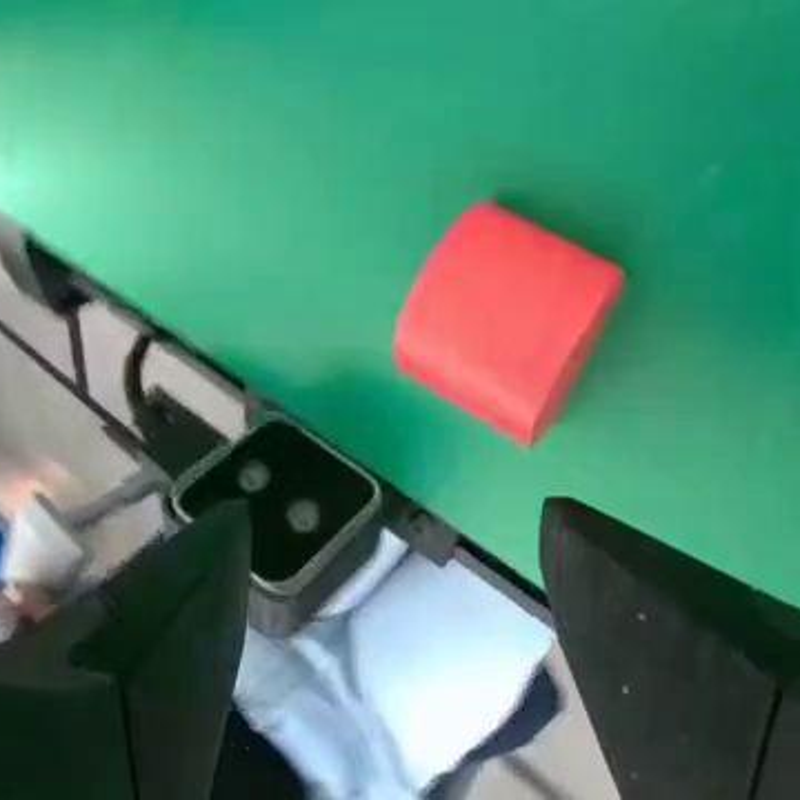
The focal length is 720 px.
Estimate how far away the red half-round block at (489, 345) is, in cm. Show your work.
True size ≈ 3.7 cm
Edges: (458, 407), (546, 232)
Size in the image = √((546 - 458)² + (407 - 232)²) = 196 px
Depth = focal length × true size / size in the image = 720 × 3.7 / 196 = 13.6 cm
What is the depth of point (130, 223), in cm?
23.8
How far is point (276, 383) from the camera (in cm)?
23.2
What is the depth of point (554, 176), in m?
0.14
